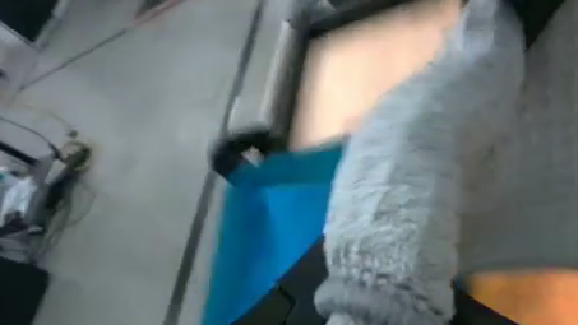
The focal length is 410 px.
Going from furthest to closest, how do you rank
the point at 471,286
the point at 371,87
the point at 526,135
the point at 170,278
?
1. the point at 170,278
2. the point at 371,87
3. the point at 471,286
4. the point at 526,135

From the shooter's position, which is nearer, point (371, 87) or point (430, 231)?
point (430, 231)

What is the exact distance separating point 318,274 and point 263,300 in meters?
0.014

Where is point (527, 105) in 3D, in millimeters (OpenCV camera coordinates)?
(67, -16, 113)

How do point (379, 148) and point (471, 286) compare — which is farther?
point (471, 286)

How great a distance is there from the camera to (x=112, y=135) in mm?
2650

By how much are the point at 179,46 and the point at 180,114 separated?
65.4cm

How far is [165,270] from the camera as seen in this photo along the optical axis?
5.774ft

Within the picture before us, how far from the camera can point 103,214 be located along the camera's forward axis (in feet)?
7.400

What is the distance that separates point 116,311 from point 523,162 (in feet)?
6.509

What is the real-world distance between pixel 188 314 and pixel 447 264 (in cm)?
164.3

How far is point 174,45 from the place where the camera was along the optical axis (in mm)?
2794

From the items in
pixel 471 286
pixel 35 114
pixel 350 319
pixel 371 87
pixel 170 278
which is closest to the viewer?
pixel 350 319

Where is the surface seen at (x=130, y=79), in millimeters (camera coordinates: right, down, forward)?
(-1077, -564, 2911)

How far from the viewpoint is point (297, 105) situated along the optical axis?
39.5 centimetres

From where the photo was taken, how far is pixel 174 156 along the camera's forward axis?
7.061 feet

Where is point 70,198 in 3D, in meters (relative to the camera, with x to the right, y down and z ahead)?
(-1.318, 0.219, 2.564)

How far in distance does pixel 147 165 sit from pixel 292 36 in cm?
197.6

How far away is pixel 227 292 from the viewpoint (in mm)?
256

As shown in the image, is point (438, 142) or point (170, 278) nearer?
point (438, 142)

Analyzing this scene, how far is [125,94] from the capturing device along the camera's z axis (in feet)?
9.344

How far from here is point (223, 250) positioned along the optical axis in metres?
0.269

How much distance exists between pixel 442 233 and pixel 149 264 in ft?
6.320
